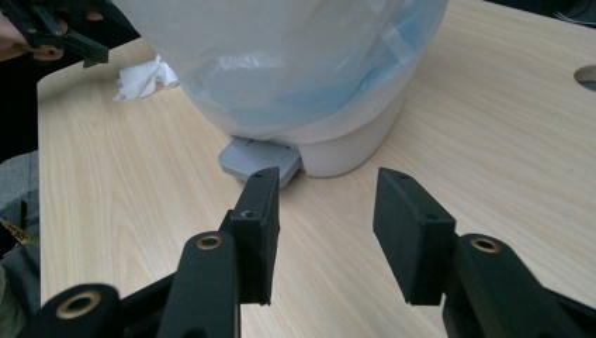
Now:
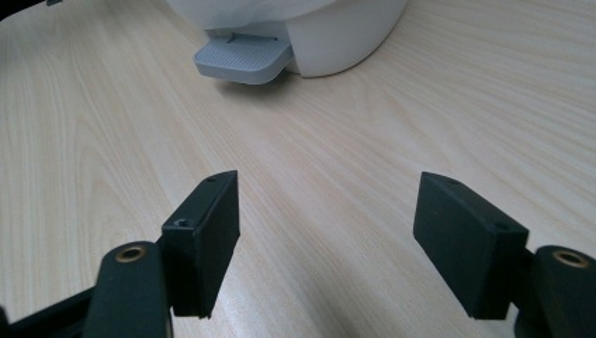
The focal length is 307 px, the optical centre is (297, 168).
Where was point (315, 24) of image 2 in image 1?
[322, 146]
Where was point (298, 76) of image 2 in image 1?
[305, 175]
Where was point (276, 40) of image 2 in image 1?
[288, 148]
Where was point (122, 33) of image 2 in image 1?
[152, 106]
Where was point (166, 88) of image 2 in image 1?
[191, 171]
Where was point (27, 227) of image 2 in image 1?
hidden
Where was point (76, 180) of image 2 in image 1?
[113, 259]
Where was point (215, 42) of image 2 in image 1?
[236, 143]
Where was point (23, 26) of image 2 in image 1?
[62, 87]
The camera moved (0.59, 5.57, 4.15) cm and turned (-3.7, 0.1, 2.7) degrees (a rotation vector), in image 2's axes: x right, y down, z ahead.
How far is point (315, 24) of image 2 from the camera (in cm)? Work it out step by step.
In image 1: (322, 146)
Lens distortion: small
With the camera's turn undone = (322, 146) rotated by (3.7, -0.1, -2.7) degrees = (320, 125)
Shift in y = 125 - 24 = 101 px
Pixels from centre = 125 - 168 = -43 px
Depth = (focal length * move down - pixels from centre * move ahead) / shift = (307 * 5.57 - (-43) * 4.15) / 101 = (1709.99 - (-178.45)) / 101 = 1888.44 / 101 = 18.7 cm
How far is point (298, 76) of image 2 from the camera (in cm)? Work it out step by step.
In image 1: (305, 175)
Lens distortion: small
With the camera's turn undone = (305, 175) rotated by (3.7, -0.1, -2.7) degrees = (304, 155)
Shift in y = 155 - 76 = 79 px
Pixels from centre = 155 - 168 = -13 px
Depth = (focal length * move down - pixels from centre * move ahead) / shift = (307 * 5.57 - (-13) * 4.15) / 79 = (1709.99 - (-53.95)) / 79 = 1763.94 / 79 = 22.3 cm
